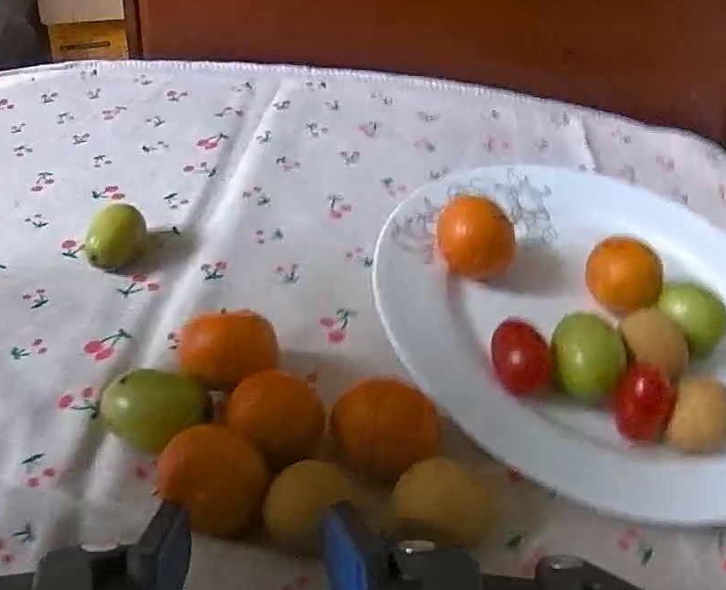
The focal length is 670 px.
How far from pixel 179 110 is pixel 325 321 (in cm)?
19.9

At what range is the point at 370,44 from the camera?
1.387ft

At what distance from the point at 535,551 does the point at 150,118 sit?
1.038 ft

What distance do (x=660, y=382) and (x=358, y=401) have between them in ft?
0.343

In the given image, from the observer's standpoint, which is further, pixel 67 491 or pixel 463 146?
pixel 463 146

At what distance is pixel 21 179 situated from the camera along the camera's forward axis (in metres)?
0.325

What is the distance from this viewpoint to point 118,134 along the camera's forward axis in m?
0.363

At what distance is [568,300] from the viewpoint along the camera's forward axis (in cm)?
27.9

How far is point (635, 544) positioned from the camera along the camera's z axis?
19.5 centimetres

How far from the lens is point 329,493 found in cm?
17.7

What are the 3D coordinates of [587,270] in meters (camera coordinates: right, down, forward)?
(0.096, -0.012, 0.276)

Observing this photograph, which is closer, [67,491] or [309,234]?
[67,491]

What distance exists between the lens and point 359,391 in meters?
0.204

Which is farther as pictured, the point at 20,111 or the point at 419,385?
the point at 20,111

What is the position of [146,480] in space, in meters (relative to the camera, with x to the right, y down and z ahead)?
(-0.067, 0.058, 0.197)

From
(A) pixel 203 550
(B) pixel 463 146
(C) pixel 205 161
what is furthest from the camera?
(B) pixel 463 146

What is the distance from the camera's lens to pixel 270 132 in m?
0.368

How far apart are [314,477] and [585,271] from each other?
0.514ft

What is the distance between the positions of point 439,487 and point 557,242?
16.6 centimetres

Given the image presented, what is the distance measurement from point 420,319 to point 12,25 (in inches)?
21.06

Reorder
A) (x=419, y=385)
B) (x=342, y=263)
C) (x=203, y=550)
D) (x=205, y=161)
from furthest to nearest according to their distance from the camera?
1. (x=205, y=161)
2. (x=342, y=263)
3. (x=419, y=385)
4. (x=203, y=550)

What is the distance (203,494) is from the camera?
0.172 meters

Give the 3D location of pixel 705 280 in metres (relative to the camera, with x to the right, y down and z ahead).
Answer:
(0.169, -0.010, 0.301)
